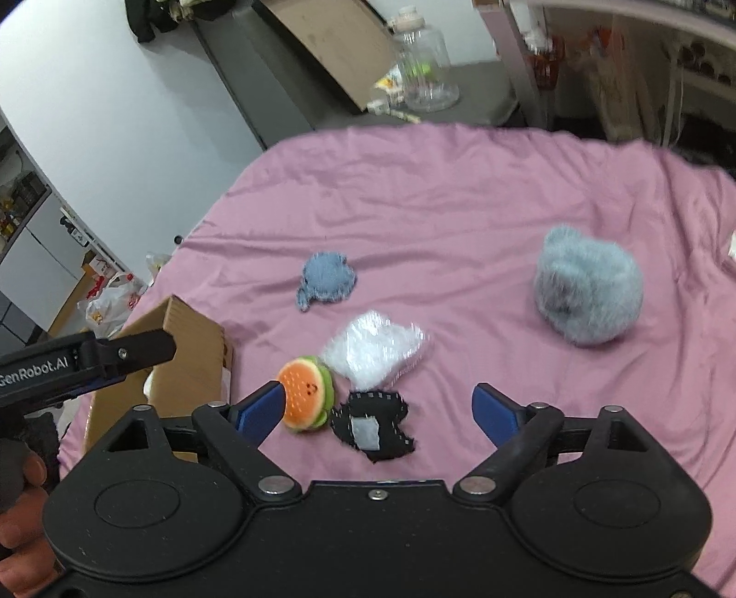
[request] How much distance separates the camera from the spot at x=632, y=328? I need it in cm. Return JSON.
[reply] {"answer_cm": 22.4}
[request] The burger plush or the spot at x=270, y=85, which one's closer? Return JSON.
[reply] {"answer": "burger plush"}
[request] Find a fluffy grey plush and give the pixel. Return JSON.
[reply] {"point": [587, 288]}
